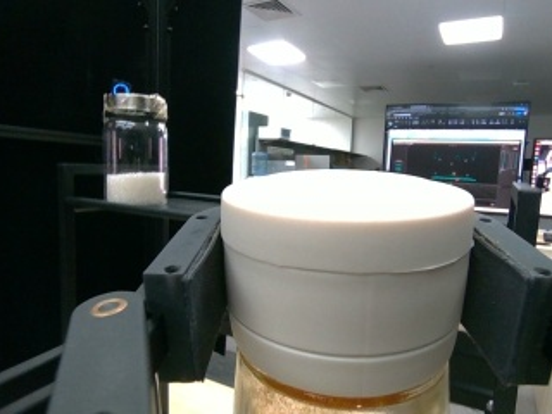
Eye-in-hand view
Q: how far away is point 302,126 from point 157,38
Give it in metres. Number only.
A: 4.39
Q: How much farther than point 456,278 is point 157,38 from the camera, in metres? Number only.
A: 1.34
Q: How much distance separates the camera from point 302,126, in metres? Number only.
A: 5.69
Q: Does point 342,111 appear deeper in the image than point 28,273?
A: Yep
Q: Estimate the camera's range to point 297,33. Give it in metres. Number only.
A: 3.88
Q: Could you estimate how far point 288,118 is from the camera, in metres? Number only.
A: 5.49
